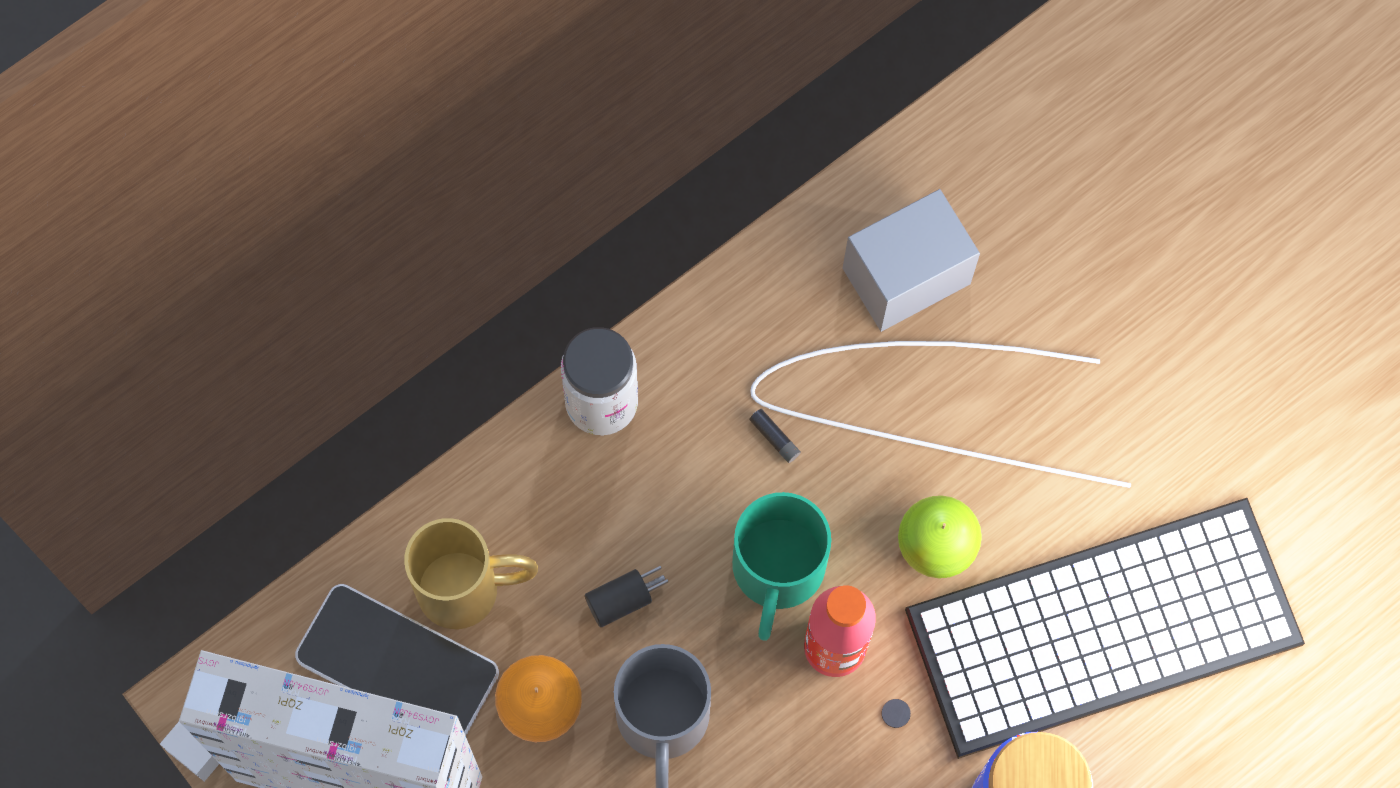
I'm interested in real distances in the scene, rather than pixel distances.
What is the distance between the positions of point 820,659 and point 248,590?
1197 millimetres

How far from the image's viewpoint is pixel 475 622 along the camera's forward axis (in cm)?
230.9

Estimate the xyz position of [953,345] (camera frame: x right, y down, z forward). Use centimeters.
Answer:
(21.5, -4.1, 238.5)

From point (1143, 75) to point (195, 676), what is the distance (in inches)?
39.13

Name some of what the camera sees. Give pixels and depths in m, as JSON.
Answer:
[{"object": "bottle", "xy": [839, 631], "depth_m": 2.180}]

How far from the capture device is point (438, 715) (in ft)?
6.601

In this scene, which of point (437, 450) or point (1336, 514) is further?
point (437, 450)

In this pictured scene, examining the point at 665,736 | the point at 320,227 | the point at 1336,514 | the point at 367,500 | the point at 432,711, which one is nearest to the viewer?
the point at 432,711

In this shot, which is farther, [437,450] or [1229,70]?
[437,450]

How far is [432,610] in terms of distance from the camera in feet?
7.414

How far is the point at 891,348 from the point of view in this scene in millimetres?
2387

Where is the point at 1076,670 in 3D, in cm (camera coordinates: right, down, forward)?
(30.6, 22.5, 229.1)

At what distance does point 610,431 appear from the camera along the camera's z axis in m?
2.349

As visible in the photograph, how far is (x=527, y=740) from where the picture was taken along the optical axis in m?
2.258

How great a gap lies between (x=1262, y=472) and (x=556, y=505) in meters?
0.591

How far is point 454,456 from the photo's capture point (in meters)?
2.356

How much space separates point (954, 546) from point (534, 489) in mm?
354

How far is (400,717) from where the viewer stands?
2011mm
